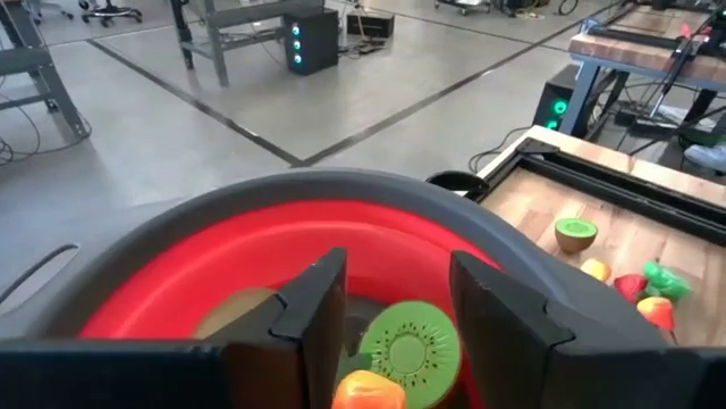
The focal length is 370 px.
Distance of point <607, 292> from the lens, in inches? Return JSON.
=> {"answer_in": 5.5}
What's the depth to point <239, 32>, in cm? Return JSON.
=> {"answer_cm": 356.6}
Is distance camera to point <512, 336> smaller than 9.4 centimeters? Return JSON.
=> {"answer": true}
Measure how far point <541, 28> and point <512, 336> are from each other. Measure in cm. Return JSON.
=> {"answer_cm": 579.7}
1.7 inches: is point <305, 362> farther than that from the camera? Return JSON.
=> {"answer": true}
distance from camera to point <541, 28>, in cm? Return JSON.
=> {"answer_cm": 482.1}
